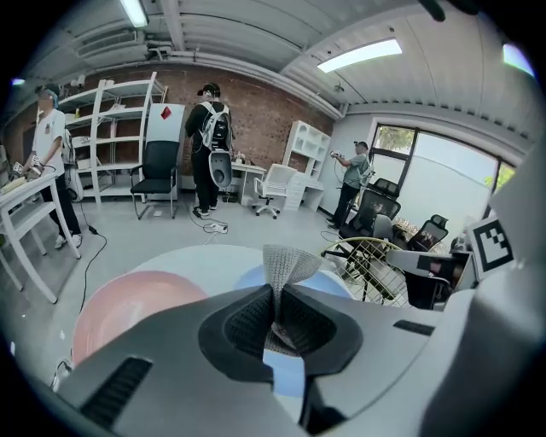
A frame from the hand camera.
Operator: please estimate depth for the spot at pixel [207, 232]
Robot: 137.4 centimeters or so.
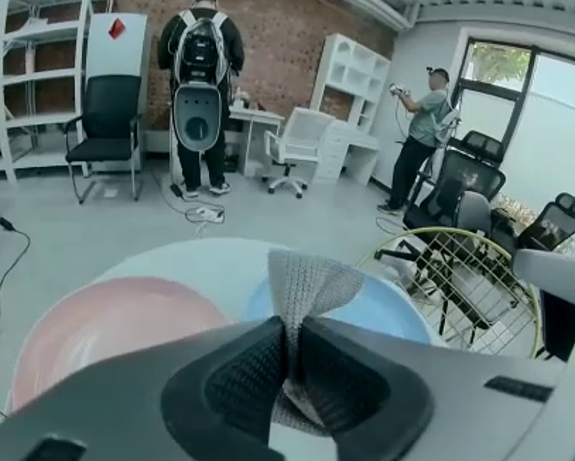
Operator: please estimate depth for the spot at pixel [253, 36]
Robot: 184.4 centimeters or so.
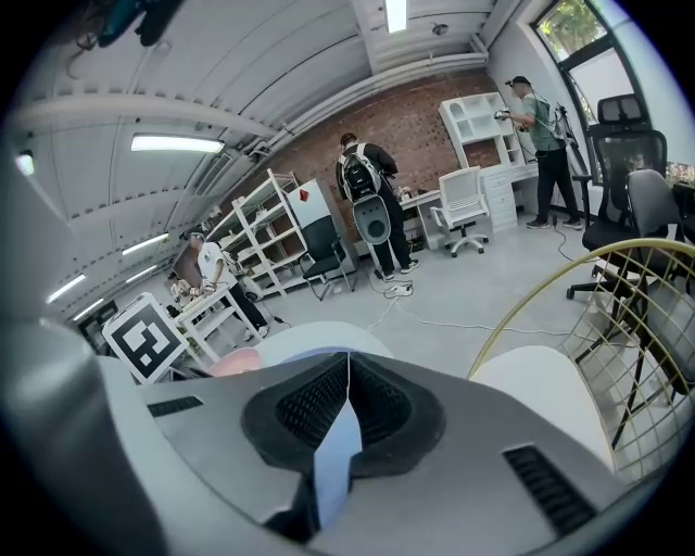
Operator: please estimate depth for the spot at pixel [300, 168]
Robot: 249.1 centimeters or so.
